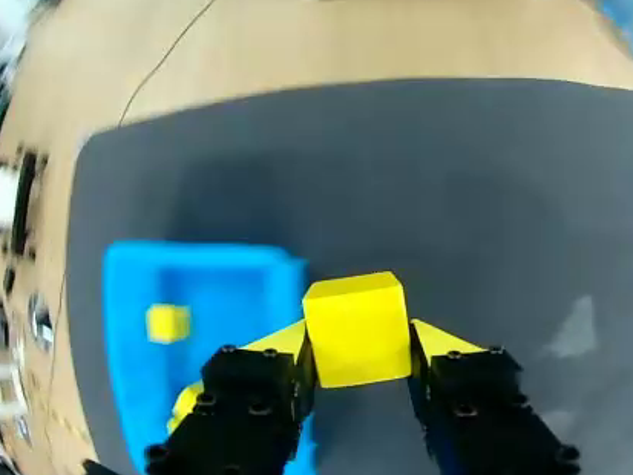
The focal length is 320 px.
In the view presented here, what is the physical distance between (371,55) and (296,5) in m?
0.47

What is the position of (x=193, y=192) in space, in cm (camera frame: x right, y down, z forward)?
(-12.6, -4.3, 31.0)

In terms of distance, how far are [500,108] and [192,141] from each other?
1.042ft

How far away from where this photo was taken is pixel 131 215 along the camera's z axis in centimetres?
32.6

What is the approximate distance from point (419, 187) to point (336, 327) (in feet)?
0.59

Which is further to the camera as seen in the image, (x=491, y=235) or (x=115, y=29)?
(x=115, y=29)

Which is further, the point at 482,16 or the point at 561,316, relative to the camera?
the point at 482,16

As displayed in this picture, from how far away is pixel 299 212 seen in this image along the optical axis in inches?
11.20

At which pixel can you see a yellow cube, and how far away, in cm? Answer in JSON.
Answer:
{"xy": [356, 317], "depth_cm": 12.2}

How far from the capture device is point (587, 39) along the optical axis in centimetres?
86.0

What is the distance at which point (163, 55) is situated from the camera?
129.7 centimetres

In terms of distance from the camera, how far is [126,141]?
34.1cm

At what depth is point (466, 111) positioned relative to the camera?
26.2 centimetres

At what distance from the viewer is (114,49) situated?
4.656 ft

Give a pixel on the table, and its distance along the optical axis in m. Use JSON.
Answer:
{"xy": [469, 178], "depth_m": 0.256}

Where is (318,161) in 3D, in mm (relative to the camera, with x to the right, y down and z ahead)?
(1, -68, 286)

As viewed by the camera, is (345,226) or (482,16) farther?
(482,16)

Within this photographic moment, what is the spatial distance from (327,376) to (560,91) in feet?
1.13

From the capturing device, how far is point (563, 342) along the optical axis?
0.721 ft
